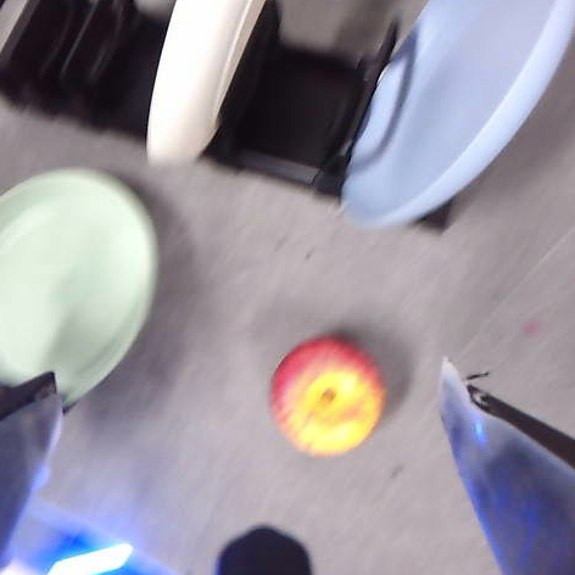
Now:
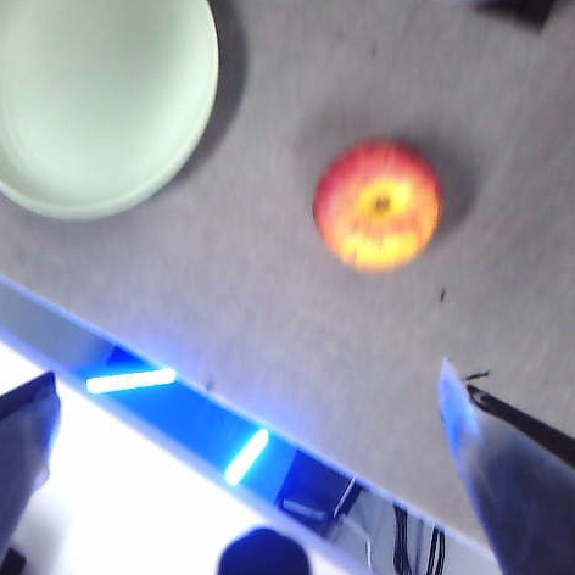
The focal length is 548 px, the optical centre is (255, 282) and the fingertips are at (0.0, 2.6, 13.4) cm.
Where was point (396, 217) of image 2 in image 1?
[344, 406]
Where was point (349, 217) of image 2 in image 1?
[302, 408]
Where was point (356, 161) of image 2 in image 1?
[304, 358]
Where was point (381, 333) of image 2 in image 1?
[345, 512]
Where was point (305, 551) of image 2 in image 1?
out of view
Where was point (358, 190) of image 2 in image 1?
[309, 383]
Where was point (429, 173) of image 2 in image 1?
[368, 366]
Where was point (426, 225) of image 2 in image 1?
[372, 411]
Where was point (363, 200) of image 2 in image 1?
[313, 393]
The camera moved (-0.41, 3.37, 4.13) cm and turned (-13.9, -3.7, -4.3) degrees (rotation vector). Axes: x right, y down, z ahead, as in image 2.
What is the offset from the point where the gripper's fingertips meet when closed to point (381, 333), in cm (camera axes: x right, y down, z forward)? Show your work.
Match in image 1: (345, 512)
Lens distortion: small
Corrected for the turn = (345, 512) rotated by (13.9, 3.7, 4.3) degrees = (363, 376)
Disparity in y = 376 - 333 = 43 px
Pixels from centre = 376 - 282 = 94 px
Depth = (focal length · move down - pixels from centre · move ahead) / disparity = (548 · 3.37 - 94 · 4.13) / 43 = (1846.76 - 388.22) / 43 = 1458.54 / 43 = 33.9 cm
Right of the camera = (x - centre x) · depth / focal length = (381 - 255) · 33.9 / 548 = 7.8 cm
Down from the camera = (y - centre y) · depth / focal length = (333 - 282) · 33.9 / 548 = 3.2 cm
Offset = (right, down, depth) - fingertips = (7.8, 3.2, 33.9) - (0.0, 2.6, 13.4) = (7.8, 0.6, 20.5) cm
Is that point where the fingertips would close? no
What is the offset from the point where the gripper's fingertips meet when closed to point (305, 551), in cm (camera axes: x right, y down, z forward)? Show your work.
Match in image 1: out of view, so can't triangulate
Estimated depth ≈ 34.8 cm
Right of the camera = (x - centre x) · depth / focal length = (305 - 255) · 34.8 / 548 = 3.2 cm
Down from the camera = (y - centre y) · depth / focal length = (551 - 282) · 34.8 / 548 = 17.1 cm
Offset = (right, down, depth) - fingertips = (3.2, 17.1, 34.8) - (0.0, 2.6, 13.4) = (3.2, 14.5, 21.4) cm
Is that point where the fingertips would close? no
